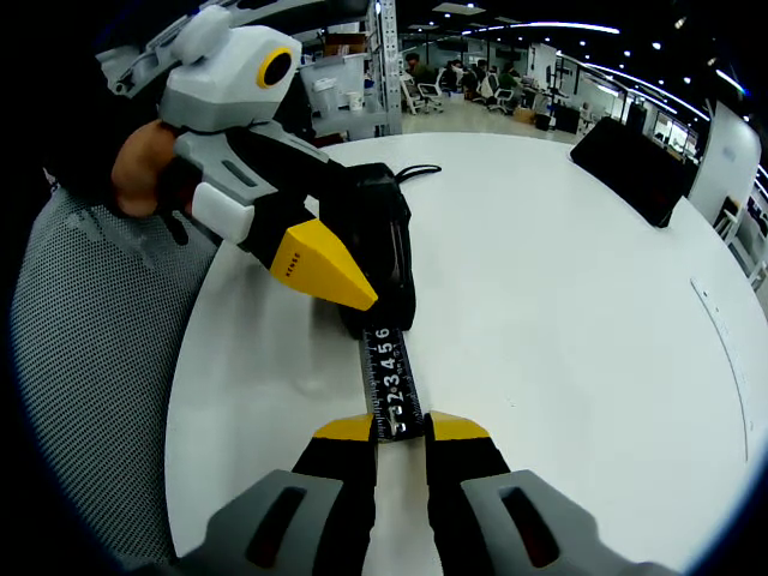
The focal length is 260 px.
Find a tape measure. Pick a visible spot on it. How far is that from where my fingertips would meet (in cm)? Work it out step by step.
Where the fingertips would meet: at (401, 409), depth ≈ 12.5 cm
Tape measure: at (388, 375), depth ≈ 12.5 cm
Forward = object depth - fingertip depth = 12.5 - 12.5 = 0.0 cm
Right of the fingertips ≈ -0.7 cm
Down from the fingertips ≈ -2.0 cm
Distance = sqrt(forward^2 + right^2 + down^2) = sqrt(0.0^2 + (-0.7)^2 + (-2.0)^2) = 2.1 cm
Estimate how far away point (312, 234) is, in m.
0.101
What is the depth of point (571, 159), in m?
0.359
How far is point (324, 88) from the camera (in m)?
0.734
